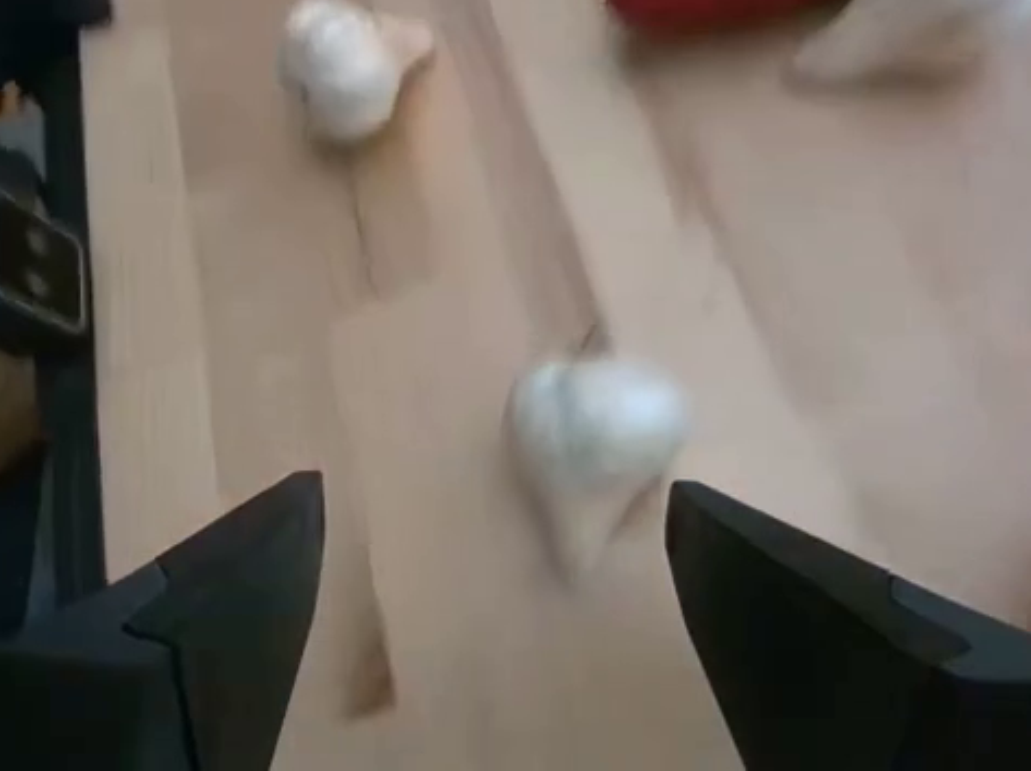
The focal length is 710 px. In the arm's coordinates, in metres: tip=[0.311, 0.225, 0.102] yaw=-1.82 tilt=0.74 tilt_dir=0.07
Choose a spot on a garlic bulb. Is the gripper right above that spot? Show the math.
Garlic bulb: pixel (591, 430)
Going straight down, the gripper lands at: (579, 561)
Error right in the picture ~ 0.008 m
Error up in the picture ~ 0.028 m
Picture right, in the arm's axes = (cos(yaw), sin(yaw)) = (cos(-1.82), sin(-1.82)) = (-0.247, -0.969)
Picture up, in the arm's axes = (-sin(yaw), cos(yaw)) = (0.969, -0.247)
Move = error right * picture right + error up * picture up = 0.008 * (-0.247, -0.969) + 0.028 * (0.969, -0.247) = (0.025, -0.015) m
Target = tip + move = (0.311, 0.225) + (0.025, -0.015) = (0.336, 0.210) m
Length of the move = sqrt(0.025**2 + (-0.015)**2) = 0.029 m
Lined up (within 0.02 m)? 0.029 >= 0.02, so no
